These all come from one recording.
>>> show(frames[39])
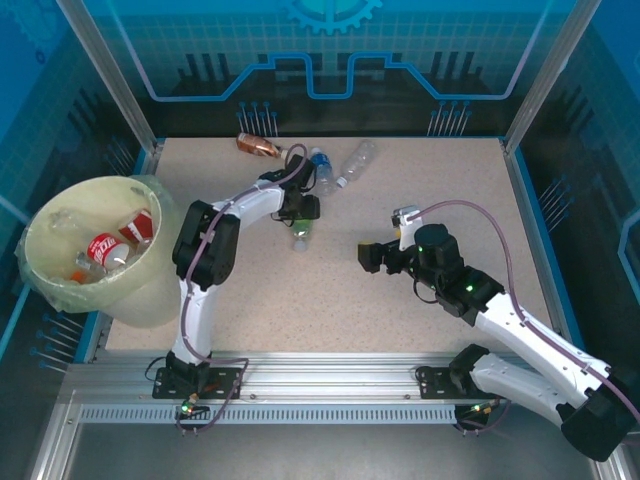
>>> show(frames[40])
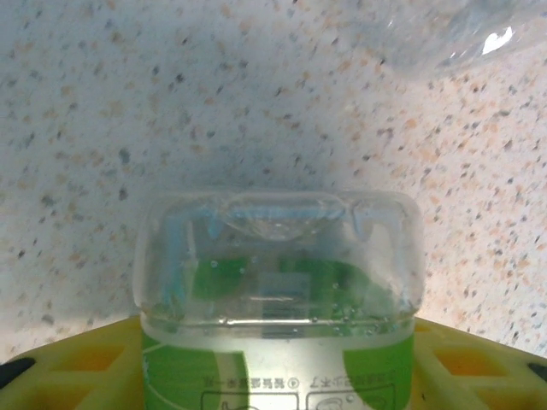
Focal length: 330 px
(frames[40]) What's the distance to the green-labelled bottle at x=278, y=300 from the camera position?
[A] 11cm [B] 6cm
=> [B] 6cm
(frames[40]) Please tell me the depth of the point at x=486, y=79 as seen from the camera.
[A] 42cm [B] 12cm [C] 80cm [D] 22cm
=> [B] 12cm
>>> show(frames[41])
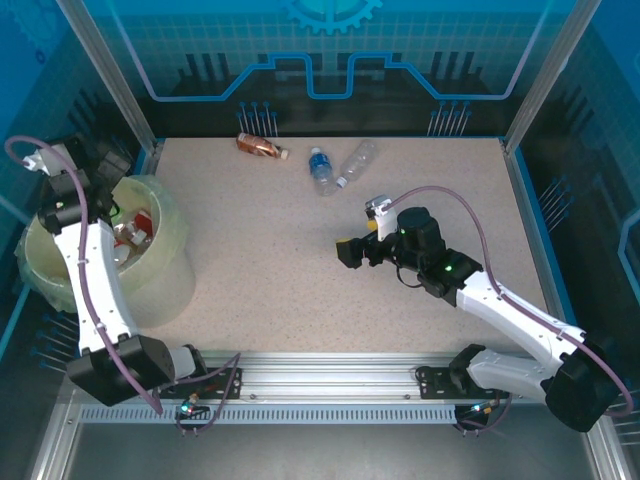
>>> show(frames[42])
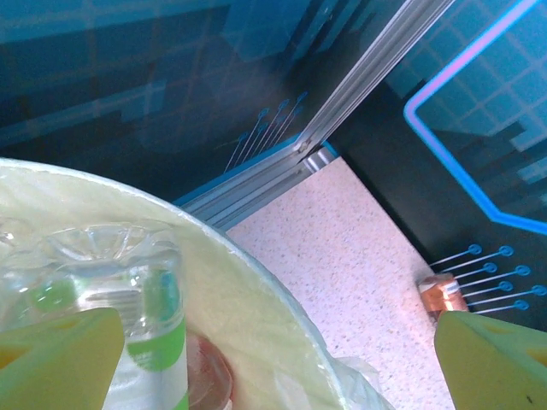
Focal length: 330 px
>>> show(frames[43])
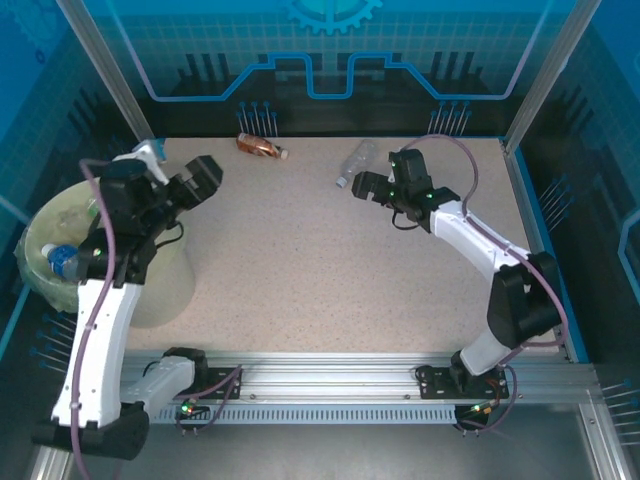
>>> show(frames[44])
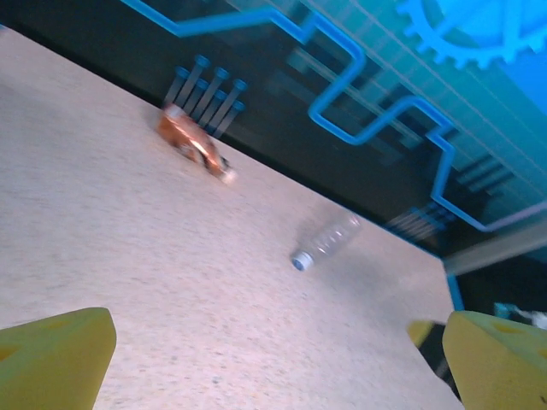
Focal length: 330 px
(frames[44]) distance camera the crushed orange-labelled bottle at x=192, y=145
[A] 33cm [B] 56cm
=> [B] 56cm
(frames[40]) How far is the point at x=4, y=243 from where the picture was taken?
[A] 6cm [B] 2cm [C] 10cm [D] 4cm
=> [C] 10cm
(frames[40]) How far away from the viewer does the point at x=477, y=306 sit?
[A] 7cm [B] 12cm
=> [B] 12cm
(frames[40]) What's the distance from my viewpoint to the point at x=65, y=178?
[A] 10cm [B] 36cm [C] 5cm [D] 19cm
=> [A] 10cm
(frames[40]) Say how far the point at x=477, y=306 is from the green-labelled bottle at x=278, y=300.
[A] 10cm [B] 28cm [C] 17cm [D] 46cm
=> [A] 10cm
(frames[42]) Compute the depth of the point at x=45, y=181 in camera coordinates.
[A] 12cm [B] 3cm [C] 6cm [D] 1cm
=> [A] 12cm
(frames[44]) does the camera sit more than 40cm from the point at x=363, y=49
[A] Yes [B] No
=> [A] Yes
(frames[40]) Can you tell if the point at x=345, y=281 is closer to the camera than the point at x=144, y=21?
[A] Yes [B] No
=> [A] Yes
